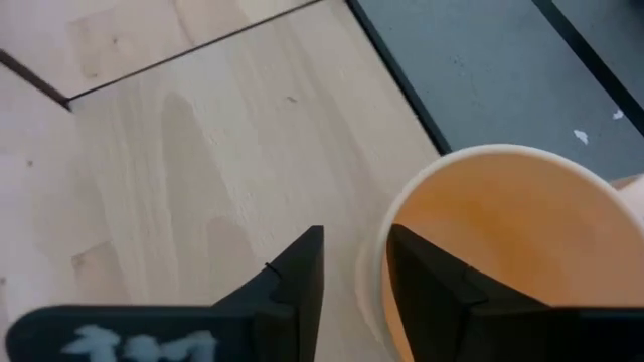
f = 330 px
### What depth would a depth sensor at the camera report for the spot at 282,77?
A: 0.782 m
B: 0.210 m
C: 0.406 m
D: 0.109 m
B

### Tell me the distance between the spot at 155,275 and the spot at 428,232.
A: 0.296 m
B: 0.149 m
C: 0.075 m
B

### What's the camera depth reading for the spot at 245,196?
A: 0.404 m
B: 0.190 m
B

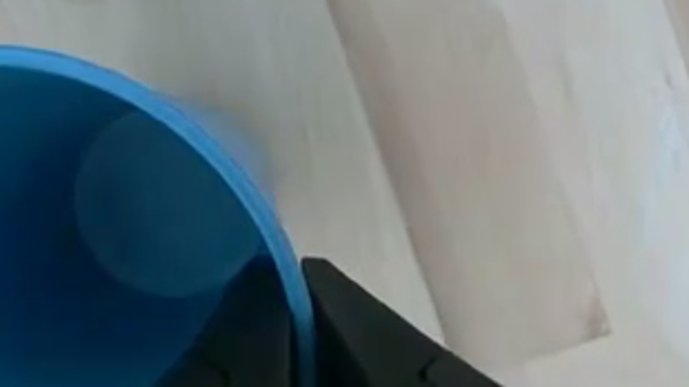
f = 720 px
### What depth would a depth sensor at the camera report for the spot at 430,283?
A: 1.678 m
B: 0.891 m
C: 0.474 m
D: 0.252 m
D

### Tell me the distance between the spot at 576,261 and the spot at 665,385.
A: 0.182 m
B: 0.051 m
C: 0.096 m
D: 0.027 m
B

### What's the camera depth reading for the spot at 621,210?
A: 0.346 m
B: 0.247 m
C: 0.484 m
B

